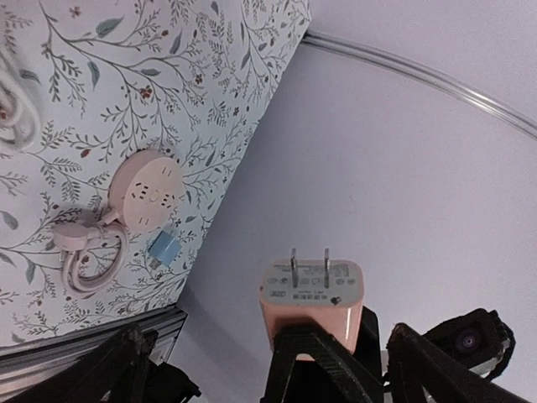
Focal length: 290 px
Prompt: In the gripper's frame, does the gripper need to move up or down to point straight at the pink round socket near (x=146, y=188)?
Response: Down

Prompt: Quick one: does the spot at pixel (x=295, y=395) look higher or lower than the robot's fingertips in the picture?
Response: Lower

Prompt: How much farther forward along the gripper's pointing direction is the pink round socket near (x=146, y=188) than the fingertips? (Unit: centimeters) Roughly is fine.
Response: 22 cm

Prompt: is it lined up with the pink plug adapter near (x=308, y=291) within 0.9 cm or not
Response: No

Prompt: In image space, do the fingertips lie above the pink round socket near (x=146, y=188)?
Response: No

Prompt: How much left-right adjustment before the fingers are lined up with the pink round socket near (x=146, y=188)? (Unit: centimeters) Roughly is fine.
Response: Left 14 cm

